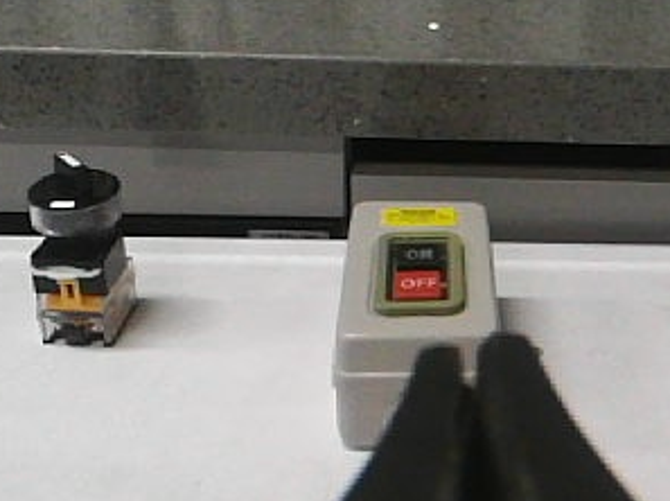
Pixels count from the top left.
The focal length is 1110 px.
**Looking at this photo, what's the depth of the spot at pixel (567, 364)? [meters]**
0.453 m

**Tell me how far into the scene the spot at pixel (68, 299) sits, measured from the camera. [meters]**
0.463 m

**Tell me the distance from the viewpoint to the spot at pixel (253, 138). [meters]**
0.531 m

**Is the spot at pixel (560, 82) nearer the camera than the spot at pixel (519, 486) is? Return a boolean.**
false

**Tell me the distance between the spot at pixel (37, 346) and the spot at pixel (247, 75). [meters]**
0.142 m

